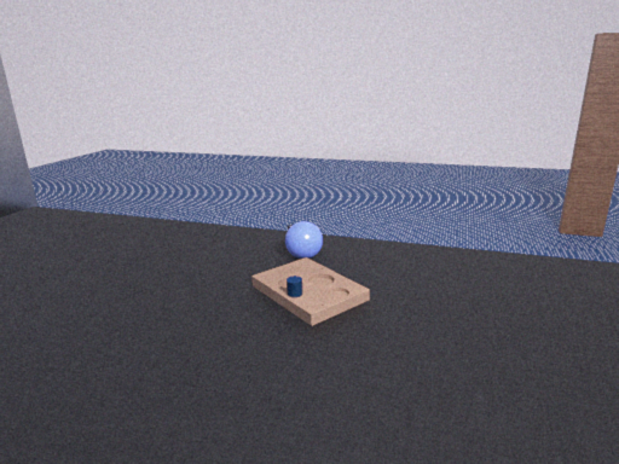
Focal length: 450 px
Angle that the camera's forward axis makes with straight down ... 69 deg
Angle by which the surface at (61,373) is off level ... 0 deg
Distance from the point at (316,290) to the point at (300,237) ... 13.8 cm
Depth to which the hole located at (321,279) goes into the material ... 0.7 cm
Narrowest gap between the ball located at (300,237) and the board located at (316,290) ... 1.0 cm
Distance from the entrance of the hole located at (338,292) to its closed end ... 0.5 cm
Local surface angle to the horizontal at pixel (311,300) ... 0 deg
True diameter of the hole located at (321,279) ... 4.0 cm
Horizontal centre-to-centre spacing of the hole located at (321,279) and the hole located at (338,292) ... 4.9 cm
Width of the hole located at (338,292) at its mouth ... 3.1 cm
